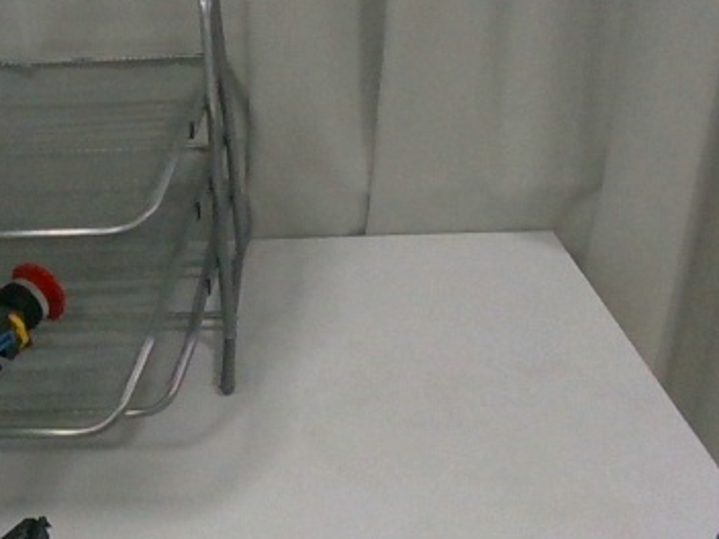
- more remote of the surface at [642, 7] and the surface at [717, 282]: surface at [717, 282]
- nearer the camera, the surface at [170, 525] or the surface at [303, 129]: surface at [170, 525]
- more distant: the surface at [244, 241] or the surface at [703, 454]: surface at [244, 241]
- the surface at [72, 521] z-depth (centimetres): 46.3
